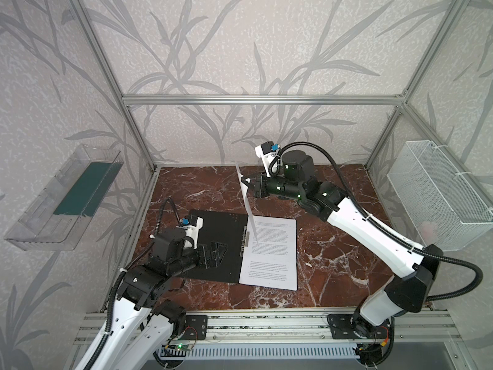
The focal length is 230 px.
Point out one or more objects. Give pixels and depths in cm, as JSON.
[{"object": "aluminium cage frame", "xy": [192, 316], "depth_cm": 76.8}]
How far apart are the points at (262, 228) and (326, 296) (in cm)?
35.2
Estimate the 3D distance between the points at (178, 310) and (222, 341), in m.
0.193
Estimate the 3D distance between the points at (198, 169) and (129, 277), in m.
0.798
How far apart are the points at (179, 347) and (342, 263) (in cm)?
65.1
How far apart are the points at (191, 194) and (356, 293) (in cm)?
81.9
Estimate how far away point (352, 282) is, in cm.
85.6
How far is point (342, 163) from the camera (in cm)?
127.0
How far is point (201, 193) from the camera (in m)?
1.124
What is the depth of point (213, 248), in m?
0.624
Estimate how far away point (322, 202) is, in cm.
49.5
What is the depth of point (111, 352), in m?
0.418
